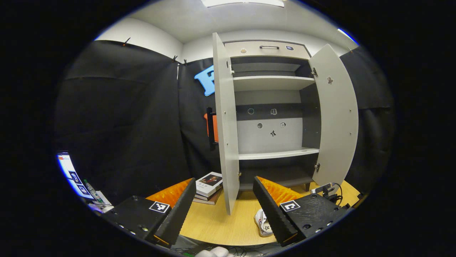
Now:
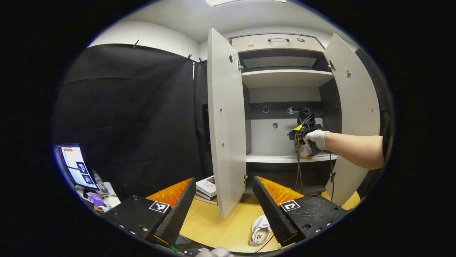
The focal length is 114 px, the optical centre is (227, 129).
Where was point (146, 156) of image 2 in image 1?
[134, 161]
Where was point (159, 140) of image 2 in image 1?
[145, 144]
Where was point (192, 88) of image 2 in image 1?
[177, 90]
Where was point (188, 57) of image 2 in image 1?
[174, 58]
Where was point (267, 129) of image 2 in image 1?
[252, 129]
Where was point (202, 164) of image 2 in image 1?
[189, 166]
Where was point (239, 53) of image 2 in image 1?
[231, 58]
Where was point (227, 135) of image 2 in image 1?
[228, 135]
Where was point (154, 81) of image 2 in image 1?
[140, 82]
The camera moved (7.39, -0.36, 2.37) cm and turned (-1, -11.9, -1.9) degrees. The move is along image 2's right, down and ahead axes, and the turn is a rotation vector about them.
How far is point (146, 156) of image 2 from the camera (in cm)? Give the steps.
Match in image 1: (134, 161)
Lens distortion: too large to triangulate
Estimated depth ≈ 66.4 cm
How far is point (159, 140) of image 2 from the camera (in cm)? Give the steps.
Match in image 1: (145, 144)
Lens distortion: too large to triangulate
Estimated depth ≈ 75.7 cm
